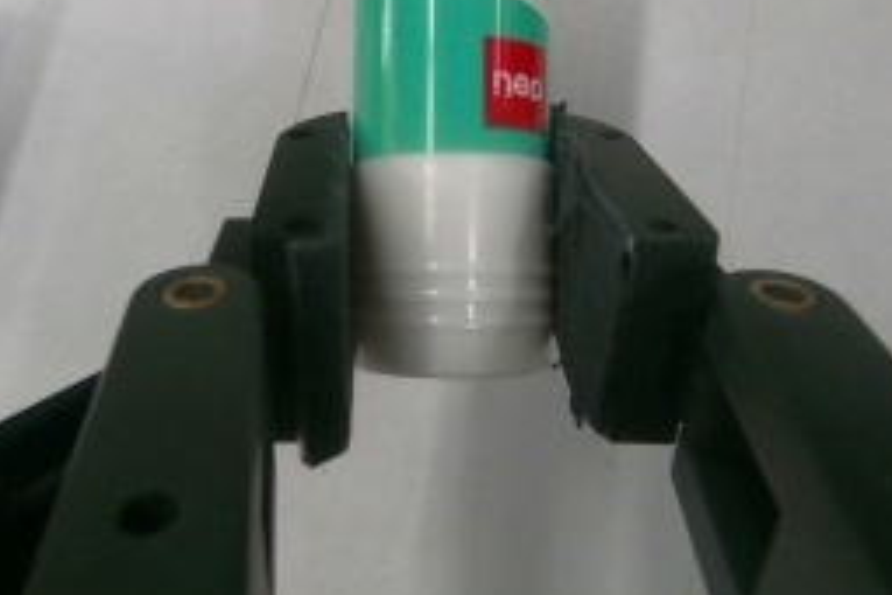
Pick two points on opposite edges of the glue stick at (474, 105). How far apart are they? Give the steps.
True size ≈ 2.1 cm
Edge pixels: (355, 105), (547, 105)
Size in pixels = 547 − 355 = 192 px
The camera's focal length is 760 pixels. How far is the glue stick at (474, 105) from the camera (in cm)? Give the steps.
Depth = focal length × true size / size in pixels = 760 × 2.1 / 192 = 8.3 cm
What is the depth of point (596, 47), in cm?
16.0
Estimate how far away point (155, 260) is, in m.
0.17
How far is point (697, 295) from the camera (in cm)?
7.0
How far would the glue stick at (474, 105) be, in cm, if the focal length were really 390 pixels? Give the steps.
Depth = focal length × true size / size in pixels = 390 × 2.1 / 192 = 4.3 cm
